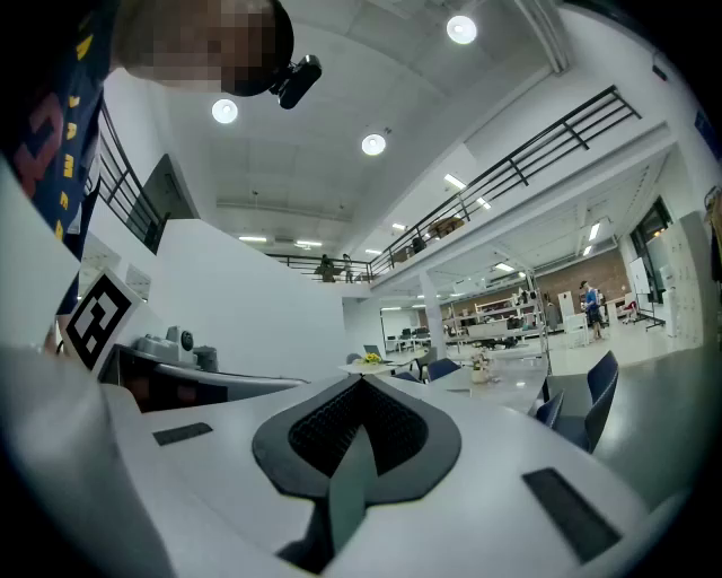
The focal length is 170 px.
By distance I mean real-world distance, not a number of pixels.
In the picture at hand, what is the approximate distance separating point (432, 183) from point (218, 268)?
18.089 feet

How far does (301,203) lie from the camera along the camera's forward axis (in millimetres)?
5351

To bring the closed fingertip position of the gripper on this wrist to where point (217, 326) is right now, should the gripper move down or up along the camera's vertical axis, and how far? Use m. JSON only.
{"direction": "down", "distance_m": 0.426}

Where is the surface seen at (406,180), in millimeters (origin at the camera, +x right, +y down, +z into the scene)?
(1213, -3073, 4107)

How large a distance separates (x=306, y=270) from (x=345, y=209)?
8.888ft

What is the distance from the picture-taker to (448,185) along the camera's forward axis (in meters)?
4.311

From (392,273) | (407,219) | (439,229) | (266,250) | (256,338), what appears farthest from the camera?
(266,250)

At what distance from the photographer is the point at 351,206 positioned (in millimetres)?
5776

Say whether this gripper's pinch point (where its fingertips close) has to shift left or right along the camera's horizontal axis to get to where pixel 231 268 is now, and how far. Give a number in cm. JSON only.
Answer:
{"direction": "left", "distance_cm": 204.9}

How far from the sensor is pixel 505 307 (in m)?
2.395

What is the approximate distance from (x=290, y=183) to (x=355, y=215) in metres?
2.603

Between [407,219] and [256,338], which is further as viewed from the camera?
[407,219]

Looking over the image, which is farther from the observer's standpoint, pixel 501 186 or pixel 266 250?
pixel 266 250

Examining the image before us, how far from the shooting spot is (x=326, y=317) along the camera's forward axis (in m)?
3.335

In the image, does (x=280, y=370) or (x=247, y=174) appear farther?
(x=247, y=174)

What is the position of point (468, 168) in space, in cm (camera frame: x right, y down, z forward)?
(286.7, -333.1, 356.6)

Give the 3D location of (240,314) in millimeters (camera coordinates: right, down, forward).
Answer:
(-1799, 329, 2205)

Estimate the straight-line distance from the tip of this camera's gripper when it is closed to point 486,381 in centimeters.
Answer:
112.8

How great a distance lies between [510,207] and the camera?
2.015 m

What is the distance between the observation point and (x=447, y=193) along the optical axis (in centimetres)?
460.1

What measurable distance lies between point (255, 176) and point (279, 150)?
1.159 meters

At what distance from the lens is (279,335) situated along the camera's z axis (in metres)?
2.536

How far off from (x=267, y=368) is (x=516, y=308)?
4005mm

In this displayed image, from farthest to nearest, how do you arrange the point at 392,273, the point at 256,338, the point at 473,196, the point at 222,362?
1. the point at 392,273
2. the point at 473,196
3. the point at 256,338
4. the point at 222,362

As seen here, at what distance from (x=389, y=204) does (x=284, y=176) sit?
3310 mm

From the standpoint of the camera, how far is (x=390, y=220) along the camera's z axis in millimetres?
5795

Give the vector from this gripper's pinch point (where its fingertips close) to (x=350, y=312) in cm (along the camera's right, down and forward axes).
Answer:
(-42.4, 65.9, 589.8)
